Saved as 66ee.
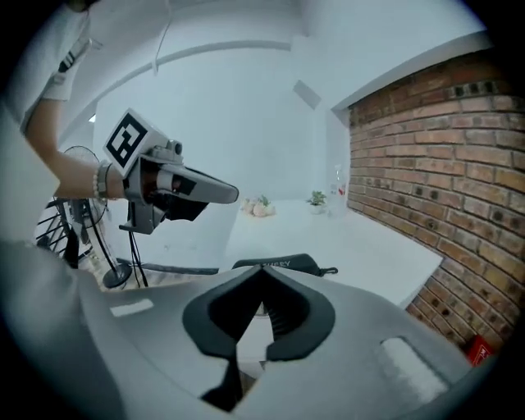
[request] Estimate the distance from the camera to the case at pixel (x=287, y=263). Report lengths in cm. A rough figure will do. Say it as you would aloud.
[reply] nineteen centimetres
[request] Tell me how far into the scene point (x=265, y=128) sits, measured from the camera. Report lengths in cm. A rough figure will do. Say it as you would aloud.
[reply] eighty-one centimetres
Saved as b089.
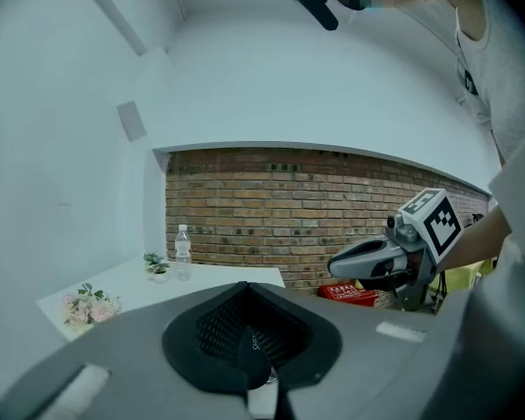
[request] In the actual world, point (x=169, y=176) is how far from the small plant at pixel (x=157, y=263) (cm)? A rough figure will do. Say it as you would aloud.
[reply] sixty-one centimetres
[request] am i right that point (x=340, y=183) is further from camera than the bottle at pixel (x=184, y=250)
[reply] yes
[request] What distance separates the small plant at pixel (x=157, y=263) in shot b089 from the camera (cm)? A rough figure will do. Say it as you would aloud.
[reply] forty-eight centimetres
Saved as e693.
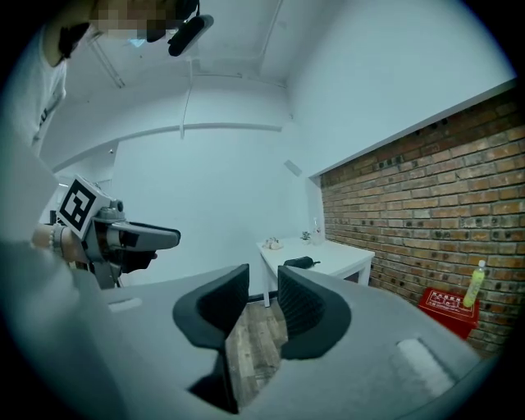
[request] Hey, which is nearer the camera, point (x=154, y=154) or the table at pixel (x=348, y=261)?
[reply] the table at pixel (x=348, y=261)
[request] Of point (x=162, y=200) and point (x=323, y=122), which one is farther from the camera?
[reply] point (x=162, y=200)
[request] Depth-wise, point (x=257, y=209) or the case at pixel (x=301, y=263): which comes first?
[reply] the case at pixel (x=301, y=263)
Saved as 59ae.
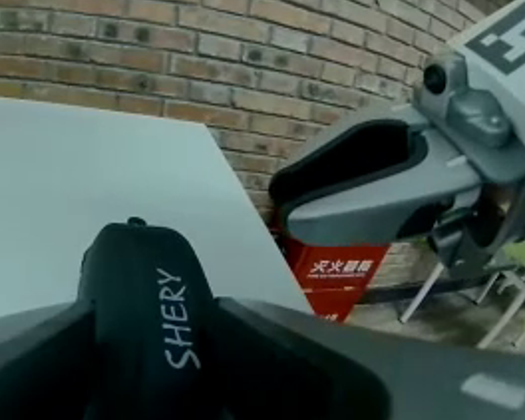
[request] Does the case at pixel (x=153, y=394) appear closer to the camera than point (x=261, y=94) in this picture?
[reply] yes
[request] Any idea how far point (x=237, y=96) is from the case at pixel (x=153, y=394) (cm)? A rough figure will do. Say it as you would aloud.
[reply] seventy-five centimetres
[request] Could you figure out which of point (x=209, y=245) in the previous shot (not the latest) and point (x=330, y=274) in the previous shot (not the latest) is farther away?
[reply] point (x=209, y=245) in the previous shot (not the latest)
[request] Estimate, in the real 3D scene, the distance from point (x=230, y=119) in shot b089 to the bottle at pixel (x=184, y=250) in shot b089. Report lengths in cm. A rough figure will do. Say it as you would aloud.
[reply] seventy-one centimetres
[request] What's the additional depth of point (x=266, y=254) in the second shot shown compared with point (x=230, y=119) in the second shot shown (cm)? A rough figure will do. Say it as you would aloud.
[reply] sixteen centimetres
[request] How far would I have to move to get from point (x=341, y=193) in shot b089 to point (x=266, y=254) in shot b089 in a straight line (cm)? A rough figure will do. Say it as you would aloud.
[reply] sixty-four centimetres
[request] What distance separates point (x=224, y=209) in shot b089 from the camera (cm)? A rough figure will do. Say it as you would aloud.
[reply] eighty-eight centimetres
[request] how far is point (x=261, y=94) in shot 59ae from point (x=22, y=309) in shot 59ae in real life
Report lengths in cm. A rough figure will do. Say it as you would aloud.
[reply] seventy-five centimetres
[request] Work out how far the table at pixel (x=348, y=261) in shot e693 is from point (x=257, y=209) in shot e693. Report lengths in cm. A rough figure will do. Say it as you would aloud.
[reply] ninety-seven centimetres
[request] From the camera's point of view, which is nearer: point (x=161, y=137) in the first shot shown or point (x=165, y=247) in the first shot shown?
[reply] point (x=161, y=137) in the first shot shown
